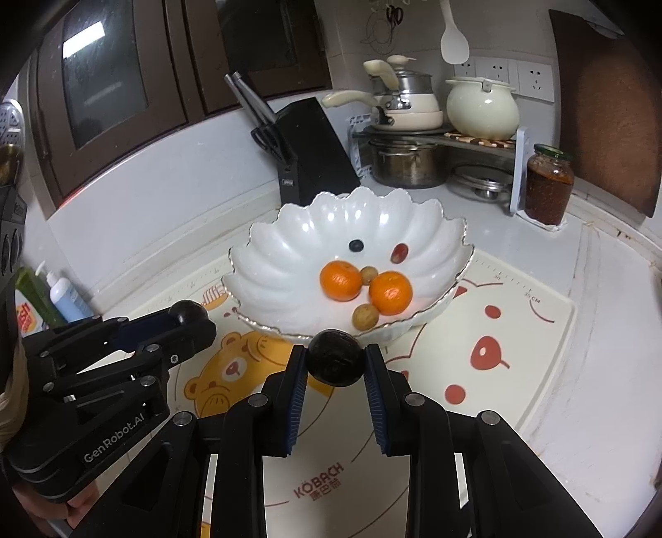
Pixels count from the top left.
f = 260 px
Q1. Depth check: which is nearer the camera, the bowl at (281, 265) or the bear-print mat at (516, 331)?
A1. the bear-print mat

Q2. Find the real distance, not the image one, between the bowl at (281, 265) and the surface at (142, 397). Roughly is fine.
A2. approx. 0.30 m

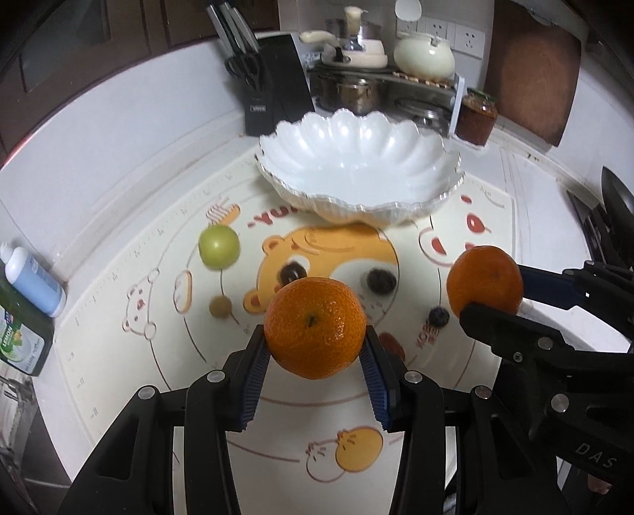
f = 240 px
Q3. Depth check: which is nearer the camera, the blueberry at (439, 315) or the surface at (440, 79)?
A3. the blueberry at (439, 315)

Q4. Find the real distance, not the image one, between the green fruit at (219, 247) and the orange mandarin at (314, 326). Roughly is fine.
A4. approx. 0.18 m

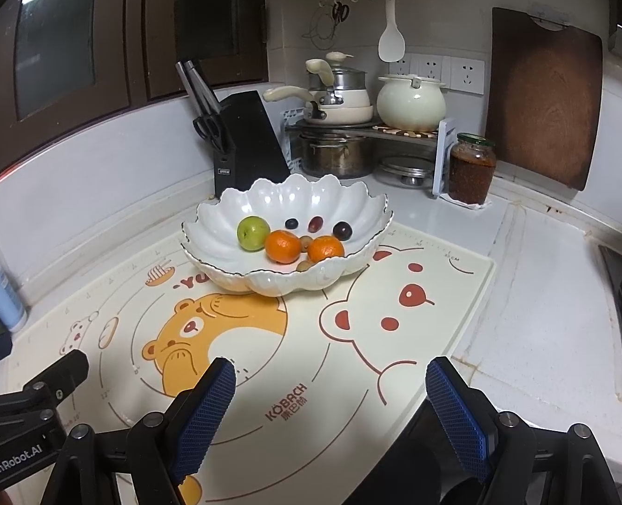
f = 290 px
Q5. Depth check: which is nearer the camera, the sauce jar at (470, 167) or the cartoon bear mat at (326, 404)?
A5. the cartoon bear mat

Q6. Find the real distance, not the image one, between the pot rack at (444, 156) and the white scalloped bowl at (228, 227). Roughly is fine.
A6. approx. 0.43 m

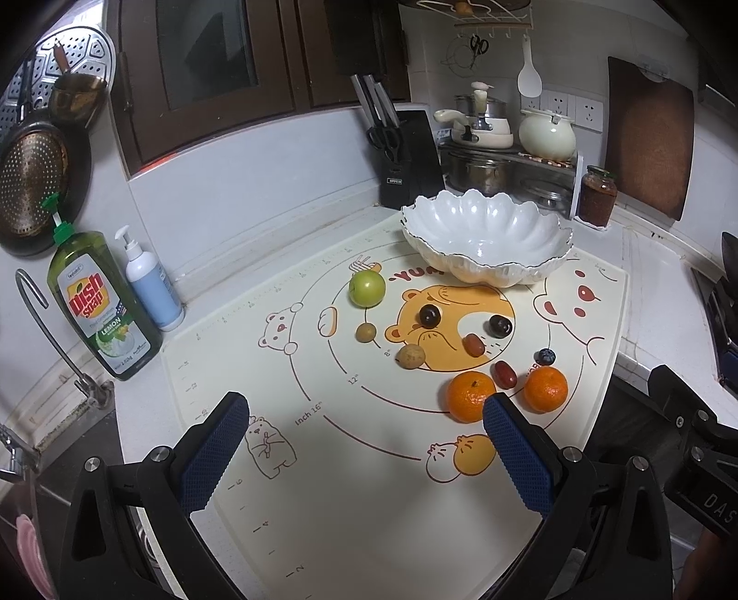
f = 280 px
Q7. Depth check: which is nearer the camera, the white scalloped bowl at (485, 236) or the green apple at (366, 289)?
A7. the green apple

Q8. Find the real distance, not the image one, between the blueberry at (547, 356) and the white scalloped bowl at (485, 236). Roughly is fine.
A8. approx. 0.29 m

